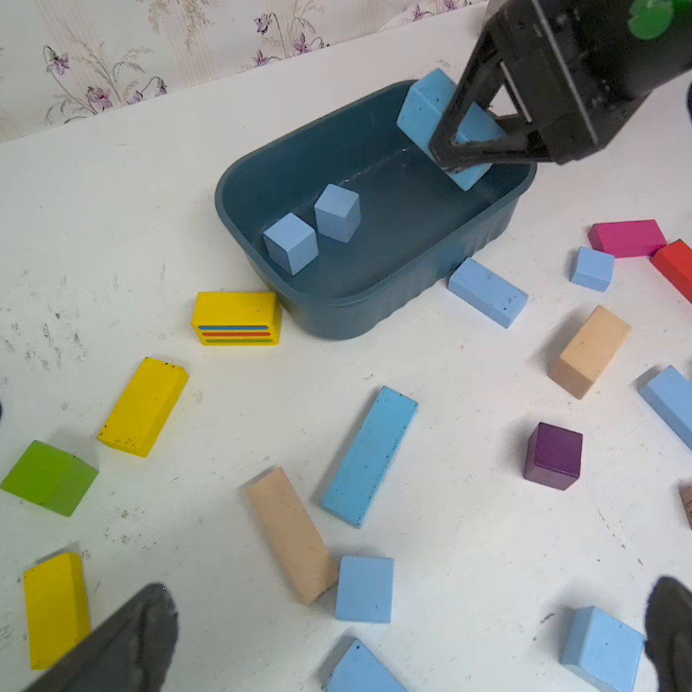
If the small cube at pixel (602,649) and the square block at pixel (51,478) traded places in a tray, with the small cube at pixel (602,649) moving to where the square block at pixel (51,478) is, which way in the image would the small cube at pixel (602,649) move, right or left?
left
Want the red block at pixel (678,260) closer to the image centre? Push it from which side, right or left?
right
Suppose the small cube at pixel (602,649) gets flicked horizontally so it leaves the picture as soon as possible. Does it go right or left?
right
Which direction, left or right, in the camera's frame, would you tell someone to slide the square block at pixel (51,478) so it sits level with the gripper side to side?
right
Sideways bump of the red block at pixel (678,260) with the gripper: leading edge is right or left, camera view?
right
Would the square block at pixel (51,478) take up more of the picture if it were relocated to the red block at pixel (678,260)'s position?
no
